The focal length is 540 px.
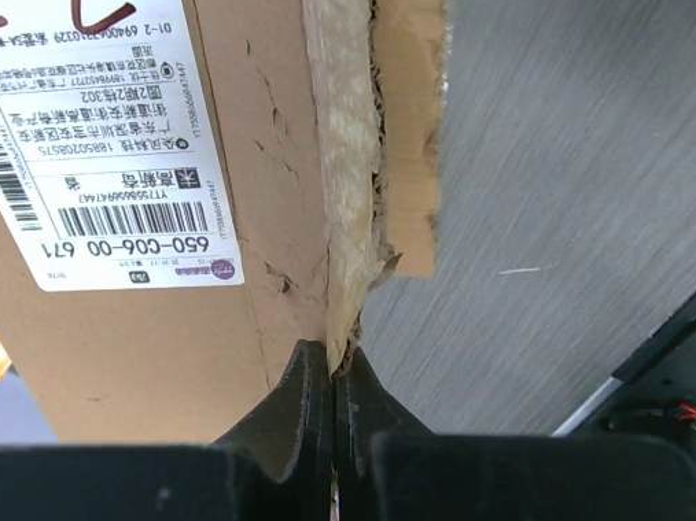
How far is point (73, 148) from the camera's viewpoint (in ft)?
0.44

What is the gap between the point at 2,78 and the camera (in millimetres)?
126

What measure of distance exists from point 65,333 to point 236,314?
54mm

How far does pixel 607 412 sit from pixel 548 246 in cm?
14.8

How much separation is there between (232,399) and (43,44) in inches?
4.38

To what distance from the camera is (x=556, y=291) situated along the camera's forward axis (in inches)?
13.71

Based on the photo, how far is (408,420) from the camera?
3.50 inches

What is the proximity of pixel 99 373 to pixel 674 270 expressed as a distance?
318 millimetres

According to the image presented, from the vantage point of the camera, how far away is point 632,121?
0.28m

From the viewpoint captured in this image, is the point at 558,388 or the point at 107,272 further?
the point at 558,388

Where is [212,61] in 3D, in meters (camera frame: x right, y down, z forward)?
(-0.031, -0.045, 0.123)

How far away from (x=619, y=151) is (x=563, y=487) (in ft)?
0.98

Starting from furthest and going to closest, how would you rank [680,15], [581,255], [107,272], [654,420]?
[654,420] → [581,255] → [680,15] → [107,272]

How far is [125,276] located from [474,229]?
23.1 centimetres

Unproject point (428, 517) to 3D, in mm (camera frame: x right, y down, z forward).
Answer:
(5, 15, 31)

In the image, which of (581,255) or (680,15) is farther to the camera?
(581,255)

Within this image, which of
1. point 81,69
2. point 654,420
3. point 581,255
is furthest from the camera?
point 654,420

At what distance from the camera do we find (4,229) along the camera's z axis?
145mm

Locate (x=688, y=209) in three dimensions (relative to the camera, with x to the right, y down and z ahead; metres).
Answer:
(0.190, -0.029, 0.301)

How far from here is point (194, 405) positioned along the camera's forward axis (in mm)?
175

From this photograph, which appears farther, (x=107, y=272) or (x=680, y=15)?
(x=680, y=15)

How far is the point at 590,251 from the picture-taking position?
0.33m

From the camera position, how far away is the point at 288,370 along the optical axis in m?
0.12
